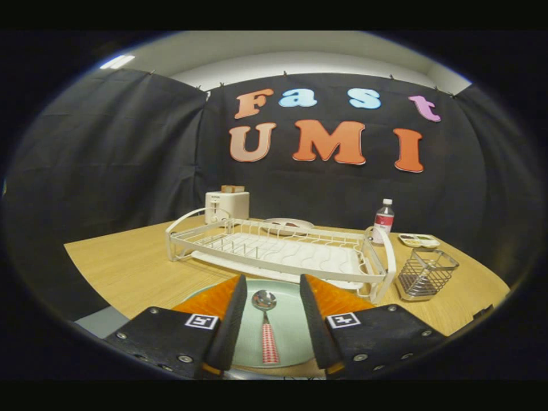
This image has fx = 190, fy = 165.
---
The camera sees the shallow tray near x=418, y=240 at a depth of 527 mm.
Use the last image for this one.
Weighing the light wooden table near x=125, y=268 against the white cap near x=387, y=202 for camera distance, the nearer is the light wooden table.
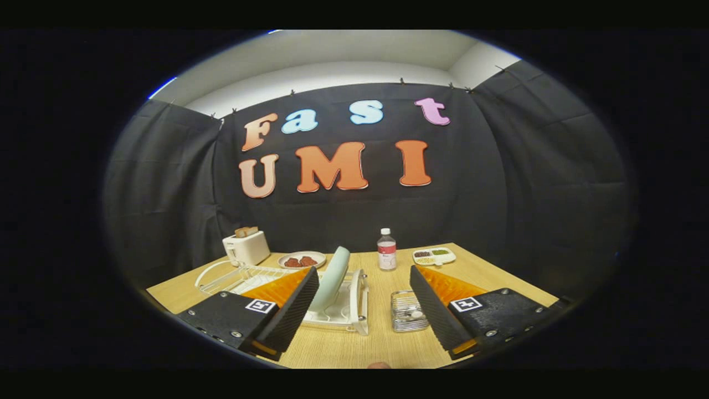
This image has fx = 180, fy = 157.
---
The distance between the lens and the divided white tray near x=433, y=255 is 620 mm.
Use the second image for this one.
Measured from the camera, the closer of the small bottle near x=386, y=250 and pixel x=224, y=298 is pixel x=224, y=298.
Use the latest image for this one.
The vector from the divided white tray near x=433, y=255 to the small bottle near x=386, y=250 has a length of 214 mm.
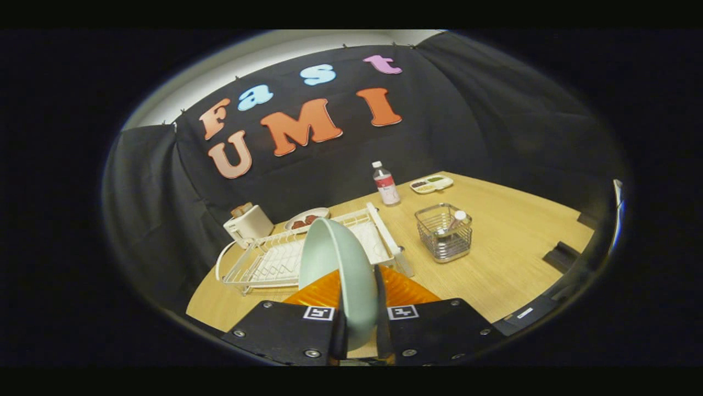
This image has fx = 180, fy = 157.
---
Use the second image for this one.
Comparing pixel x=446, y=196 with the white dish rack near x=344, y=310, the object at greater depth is pixel x=446, y=196.
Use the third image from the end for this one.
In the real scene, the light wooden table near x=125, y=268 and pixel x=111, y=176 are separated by 665 mm, point to point.
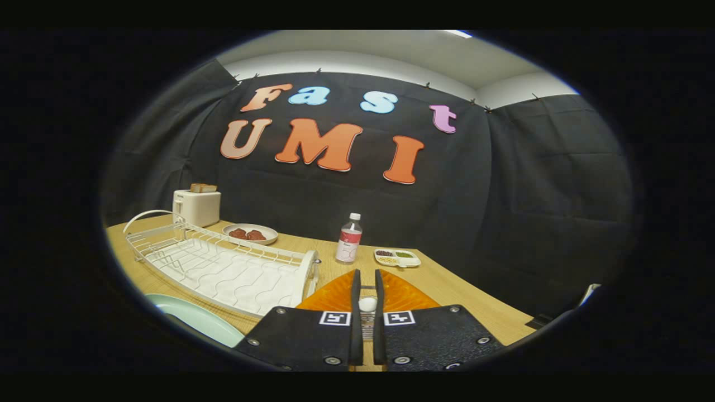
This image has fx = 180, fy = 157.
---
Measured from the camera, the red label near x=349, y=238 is 502 mm away.
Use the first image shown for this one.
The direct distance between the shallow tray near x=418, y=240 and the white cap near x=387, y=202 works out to 232 mm.
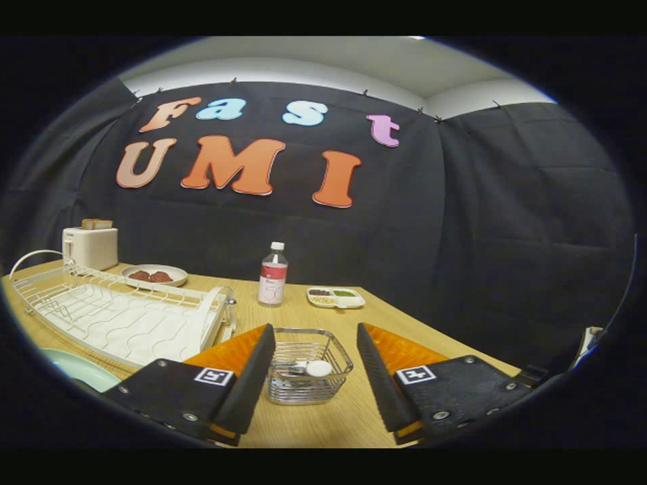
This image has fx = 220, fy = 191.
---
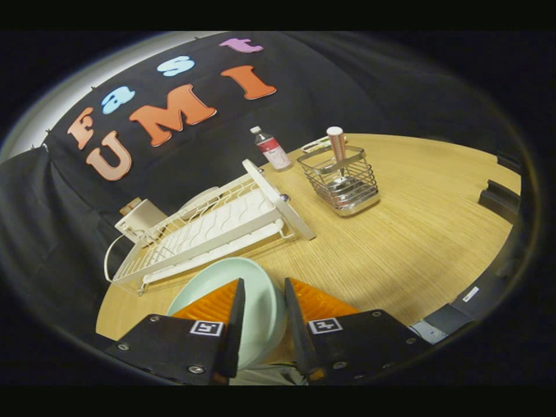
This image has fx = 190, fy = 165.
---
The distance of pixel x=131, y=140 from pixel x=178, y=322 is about 908 mm.
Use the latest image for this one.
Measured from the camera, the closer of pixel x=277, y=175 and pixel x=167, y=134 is pixel x=277, y=175.
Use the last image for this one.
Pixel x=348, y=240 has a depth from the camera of 204 mm.
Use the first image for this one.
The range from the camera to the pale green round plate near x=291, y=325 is 184 mm.
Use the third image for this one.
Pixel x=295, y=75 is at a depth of 592 mm.
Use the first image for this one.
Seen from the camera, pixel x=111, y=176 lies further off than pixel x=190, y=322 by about 569 mm.
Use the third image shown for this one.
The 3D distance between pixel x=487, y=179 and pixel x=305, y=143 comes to 1018 mm.
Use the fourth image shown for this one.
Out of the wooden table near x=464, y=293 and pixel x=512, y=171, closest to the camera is the wooden table near x=464, y=293.
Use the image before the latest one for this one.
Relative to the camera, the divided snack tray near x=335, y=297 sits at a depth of 589 mm.
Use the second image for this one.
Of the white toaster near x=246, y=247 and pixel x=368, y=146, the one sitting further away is pixel x=368, y=146.
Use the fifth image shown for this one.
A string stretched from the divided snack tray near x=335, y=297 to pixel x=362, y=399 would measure 386 mm.
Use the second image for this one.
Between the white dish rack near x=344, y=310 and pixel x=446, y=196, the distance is 688 mm.
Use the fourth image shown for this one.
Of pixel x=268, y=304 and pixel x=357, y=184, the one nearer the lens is pixel x=268, y=304.
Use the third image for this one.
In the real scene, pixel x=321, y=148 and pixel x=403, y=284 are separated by 761 mm, point to point.
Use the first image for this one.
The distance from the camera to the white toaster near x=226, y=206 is 678 mm.
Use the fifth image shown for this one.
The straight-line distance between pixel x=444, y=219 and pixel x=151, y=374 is 1040 mm.
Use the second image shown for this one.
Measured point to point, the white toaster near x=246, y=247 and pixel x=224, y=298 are 670 mm apart.
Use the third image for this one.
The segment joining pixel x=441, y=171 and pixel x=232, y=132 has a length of 1081 mm.
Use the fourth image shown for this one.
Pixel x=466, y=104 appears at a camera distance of 765 mm.
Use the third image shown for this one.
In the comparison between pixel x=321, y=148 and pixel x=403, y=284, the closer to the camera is pixel x=403, y=284.
